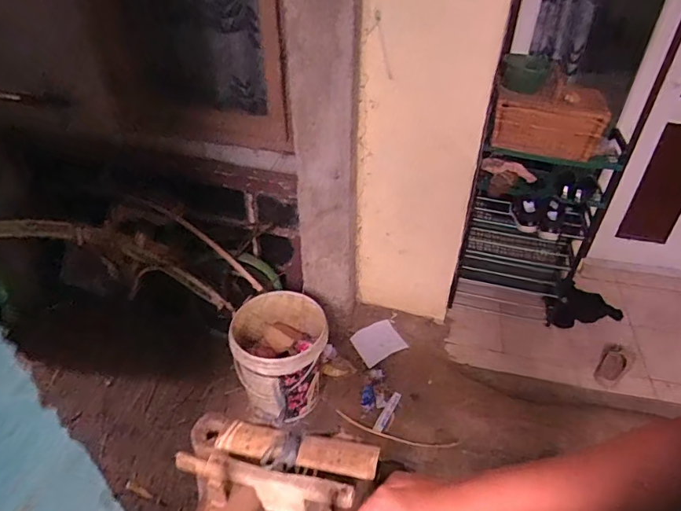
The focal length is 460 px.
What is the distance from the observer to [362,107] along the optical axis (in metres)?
1.45

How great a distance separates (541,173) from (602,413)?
0.99 metres

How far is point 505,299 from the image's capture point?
206.8 centimetres

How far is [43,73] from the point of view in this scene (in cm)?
176.0

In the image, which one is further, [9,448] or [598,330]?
[598,330]

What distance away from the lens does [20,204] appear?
173.2 centimetres

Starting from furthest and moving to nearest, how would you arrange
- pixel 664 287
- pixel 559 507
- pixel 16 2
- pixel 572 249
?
1. pixel 664 287
2. pixel 572 249
3. pixel 16 2
4. pixel 559 507

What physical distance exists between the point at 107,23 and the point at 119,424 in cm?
136.6

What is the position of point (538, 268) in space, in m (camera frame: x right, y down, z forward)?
(0.901, 0.059, 2.023)

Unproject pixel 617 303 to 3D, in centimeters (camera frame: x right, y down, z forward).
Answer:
(140.1, 24.4, 221.3)

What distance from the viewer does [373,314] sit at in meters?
2.02

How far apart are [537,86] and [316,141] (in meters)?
0.86

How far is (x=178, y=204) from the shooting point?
175.8cm

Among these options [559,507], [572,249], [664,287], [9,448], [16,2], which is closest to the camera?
[559,507]

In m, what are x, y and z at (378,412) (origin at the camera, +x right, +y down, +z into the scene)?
(0.144, 0.574, 1.680)

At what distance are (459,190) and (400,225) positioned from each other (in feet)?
0.88

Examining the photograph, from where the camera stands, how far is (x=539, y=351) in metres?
1.92

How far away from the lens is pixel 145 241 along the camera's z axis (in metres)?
1.74

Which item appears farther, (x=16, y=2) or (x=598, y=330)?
(x=598, y=330)

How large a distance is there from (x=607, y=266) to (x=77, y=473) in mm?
2422

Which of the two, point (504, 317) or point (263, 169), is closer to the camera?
point (263, 169)

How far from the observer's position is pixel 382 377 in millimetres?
1776

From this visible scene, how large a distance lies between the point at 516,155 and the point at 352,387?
1120 millimetres
